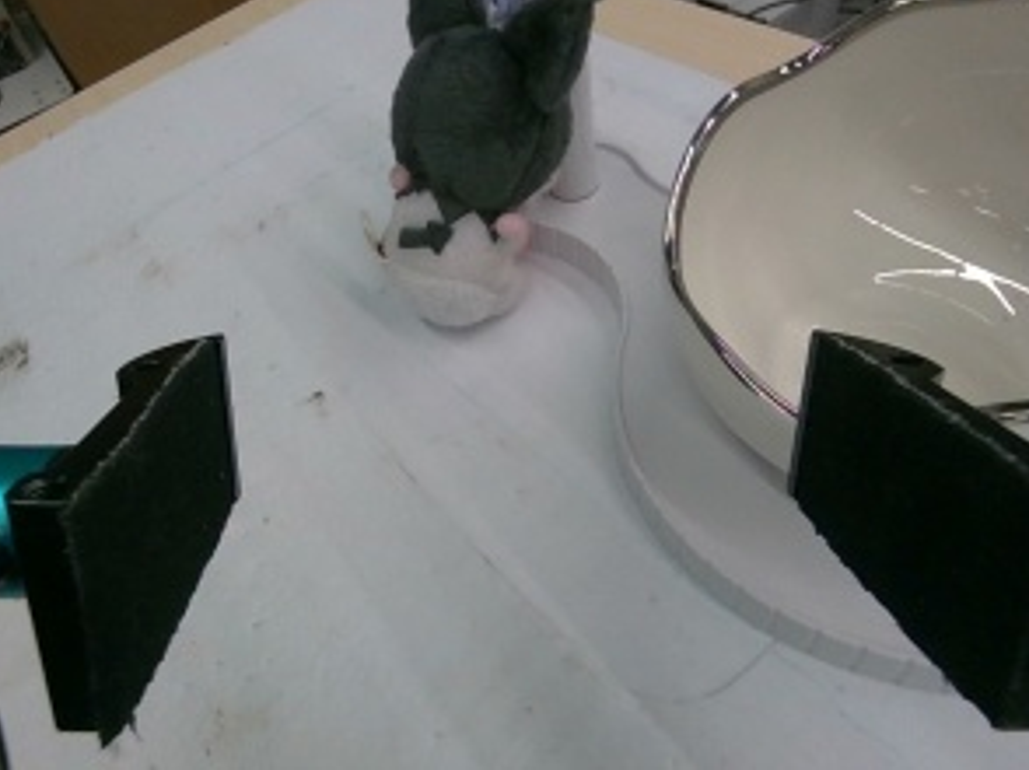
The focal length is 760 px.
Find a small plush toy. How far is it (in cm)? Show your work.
Position in the image: (481, 113)
Edge pixels: (392, 126), (566, 145)
Apparent size = √((566 − 392)² + (145 − 126)²) = 175 px
True size ≈ 5.8 cm
Distance = focal length × true size / apparent size = 760 × 5.8 / 175 = 25.2 cm
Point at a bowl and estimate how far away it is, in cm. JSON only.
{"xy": [925, 190], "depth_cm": 21.7}
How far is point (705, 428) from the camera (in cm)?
22.8
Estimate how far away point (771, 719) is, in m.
0.188
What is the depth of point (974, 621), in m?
0.072
